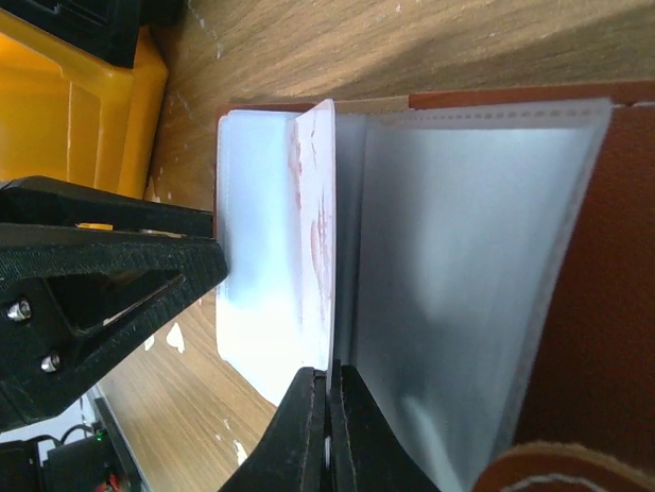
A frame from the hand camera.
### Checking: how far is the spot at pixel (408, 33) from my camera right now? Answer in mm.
Around 91 mm

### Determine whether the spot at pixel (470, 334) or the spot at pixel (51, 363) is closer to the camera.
The spot at pixel (470, 334)

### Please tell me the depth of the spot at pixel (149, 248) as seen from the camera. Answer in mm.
Around 138 mm

